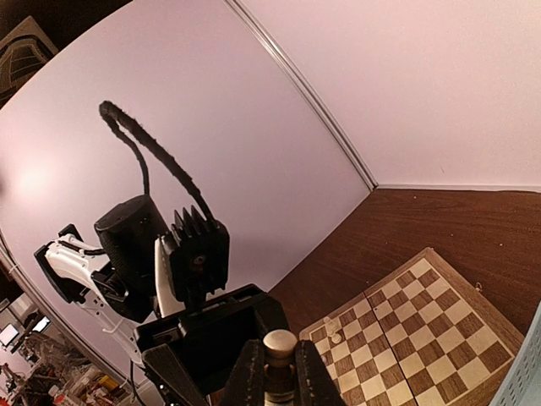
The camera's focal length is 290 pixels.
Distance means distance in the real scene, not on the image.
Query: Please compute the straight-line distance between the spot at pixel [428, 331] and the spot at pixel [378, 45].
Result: About 0.53 meters, straight-line.
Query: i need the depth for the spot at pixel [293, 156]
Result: The spot at pixel [293, 156] sits about 0.84 meters away.
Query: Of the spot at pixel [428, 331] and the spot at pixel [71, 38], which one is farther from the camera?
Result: The spot at pixel [71, 38] sits farther back.
